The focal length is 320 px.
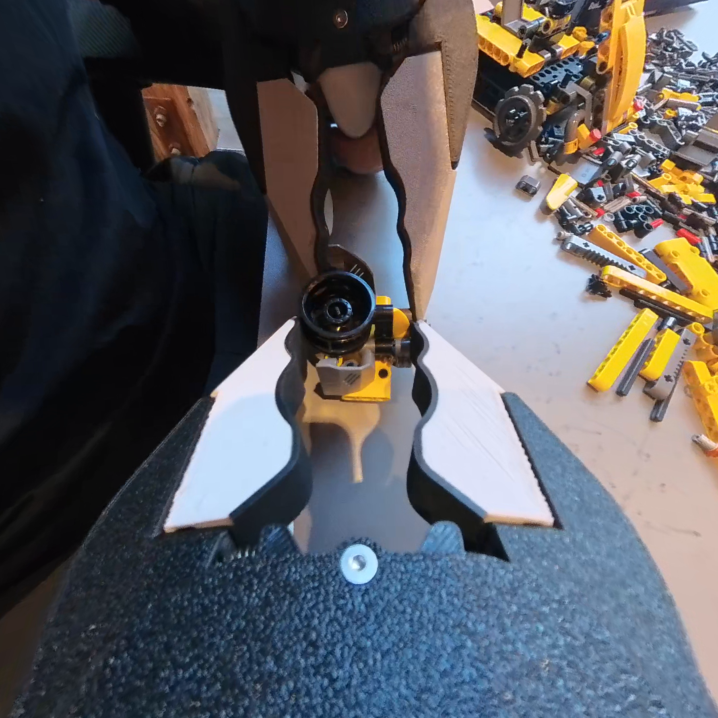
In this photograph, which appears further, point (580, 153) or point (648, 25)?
point (648, 25)

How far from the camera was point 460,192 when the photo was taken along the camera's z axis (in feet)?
0.77

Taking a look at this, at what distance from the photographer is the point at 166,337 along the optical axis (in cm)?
21.9

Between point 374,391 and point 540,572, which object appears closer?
point 540,572

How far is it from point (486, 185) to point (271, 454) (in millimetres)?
250

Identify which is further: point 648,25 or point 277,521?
point 648,25

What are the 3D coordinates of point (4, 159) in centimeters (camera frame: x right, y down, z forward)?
(-14.7, -8.3, 13.5)

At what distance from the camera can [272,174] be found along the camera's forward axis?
136 mm

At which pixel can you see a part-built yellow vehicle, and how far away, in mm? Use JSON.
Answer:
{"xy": [560, 54], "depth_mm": 250}

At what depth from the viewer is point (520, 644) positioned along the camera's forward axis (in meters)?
0.04

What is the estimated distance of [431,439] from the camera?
79 mm

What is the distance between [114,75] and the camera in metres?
0.30

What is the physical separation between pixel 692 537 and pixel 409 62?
0.25 meters

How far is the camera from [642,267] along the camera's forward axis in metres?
0.21

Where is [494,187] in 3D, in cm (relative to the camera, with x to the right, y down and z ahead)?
(10.0, -12.7, 23.9)

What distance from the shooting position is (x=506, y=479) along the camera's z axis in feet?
0.23

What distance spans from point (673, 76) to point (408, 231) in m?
0.40

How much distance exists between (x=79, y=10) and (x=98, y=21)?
0.02m
